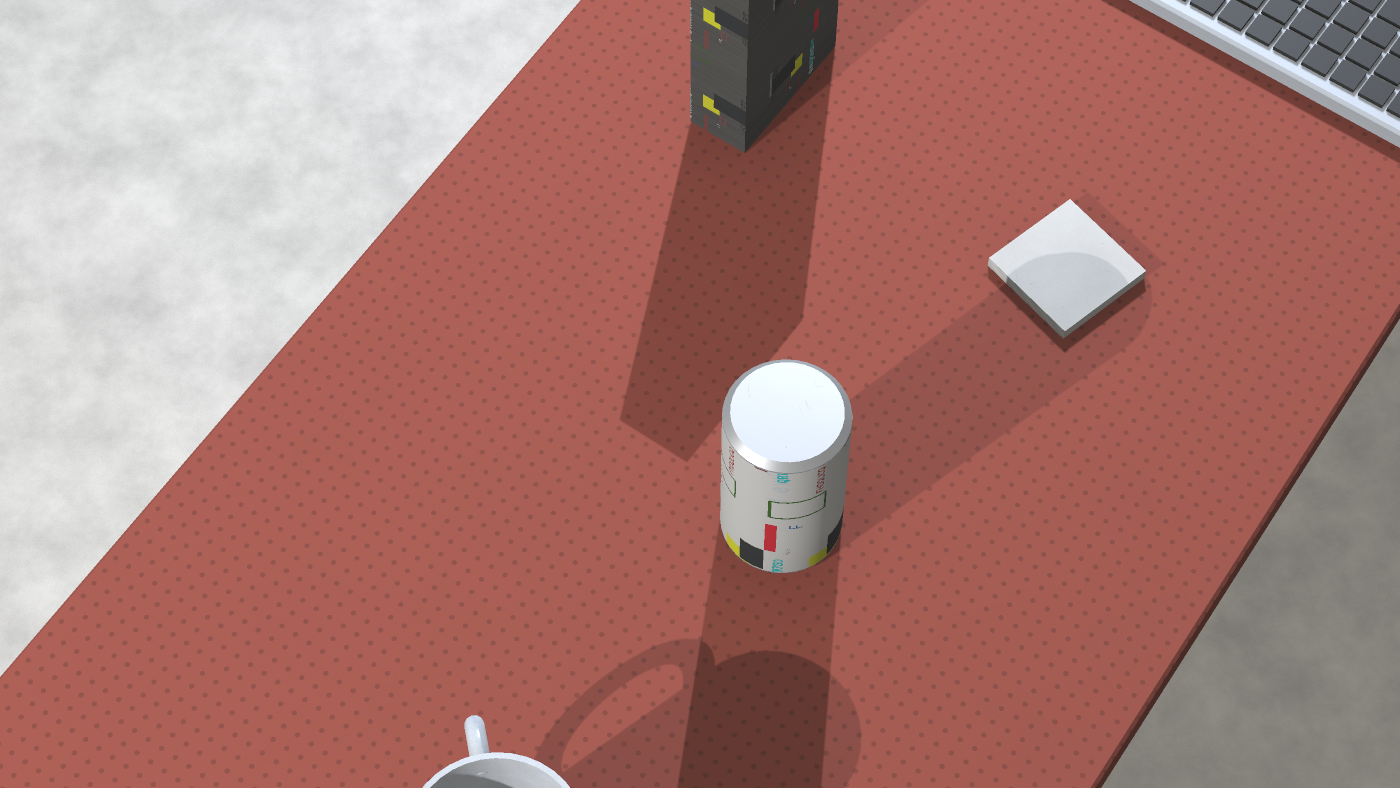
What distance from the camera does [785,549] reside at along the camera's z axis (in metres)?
1.506

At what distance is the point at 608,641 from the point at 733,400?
0.159 meters

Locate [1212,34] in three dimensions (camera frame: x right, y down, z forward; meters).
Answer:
(0.305, -0.214, 1.699)

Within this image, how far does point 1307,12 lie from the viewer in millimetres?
1700

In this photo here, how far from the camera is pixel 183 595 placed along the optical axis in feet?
5.013

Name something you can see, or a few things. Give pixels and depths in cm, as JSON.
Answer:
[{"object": "tile", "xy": [1066, 268], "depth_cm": 162.1}]

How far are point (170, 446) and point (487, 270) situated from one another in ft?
2.528

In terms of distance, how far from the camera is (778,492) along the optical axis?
1450 mm

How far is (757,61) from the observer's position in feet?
5.266

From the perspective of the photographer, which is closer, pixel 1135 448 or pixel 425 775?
pixel 425 775

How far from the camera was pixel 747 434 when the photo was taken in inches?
56.61

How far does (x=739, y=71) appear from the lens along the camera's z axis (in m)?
1.604

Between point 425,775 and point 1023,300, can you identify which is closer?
point 425,775

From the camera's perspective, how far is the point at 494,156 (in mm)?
1668

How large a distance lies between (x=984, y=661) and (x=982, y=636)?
0.014m

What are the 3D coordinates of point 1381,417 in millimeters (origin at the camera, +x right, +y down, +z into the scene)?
(558, 19, 2342)

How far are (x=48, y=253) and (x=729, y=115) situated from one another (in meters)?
0.958
